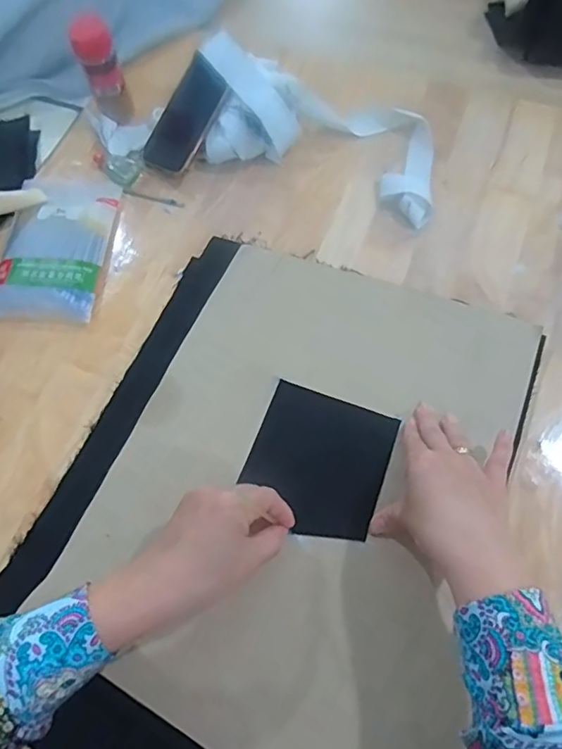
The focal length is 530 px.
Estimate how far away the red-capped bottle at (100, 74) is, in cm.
58.9
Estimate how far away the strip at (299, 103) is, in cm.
58.1
